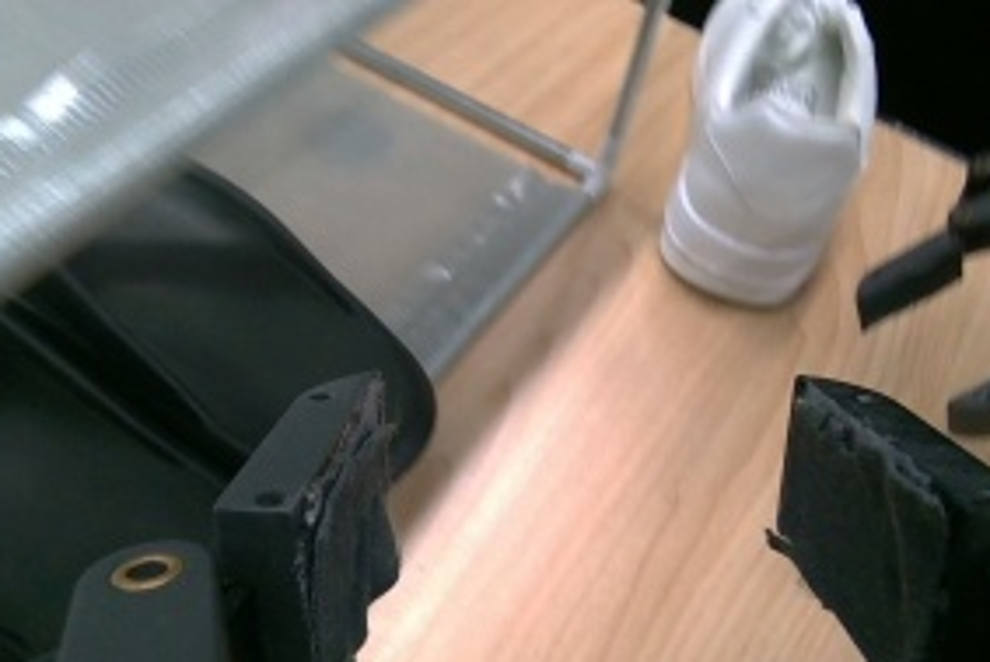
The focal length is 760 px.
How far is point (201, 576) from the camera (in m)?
0.069
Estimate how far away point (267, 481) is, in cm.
7.7
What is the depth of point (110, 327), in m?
0.280
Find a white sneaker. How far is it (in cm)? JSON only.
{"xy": [785, 68], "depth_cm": 40.4}
